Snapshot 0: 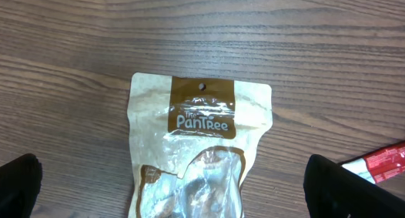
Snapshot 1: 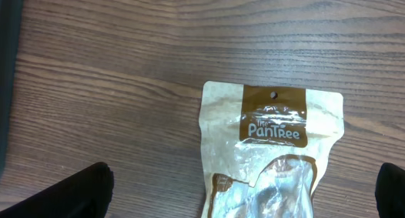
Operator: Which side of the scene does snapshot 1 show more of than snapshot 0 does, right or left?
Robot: left
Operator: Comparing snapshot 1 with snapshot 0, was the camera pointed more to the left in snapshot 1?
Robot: yes
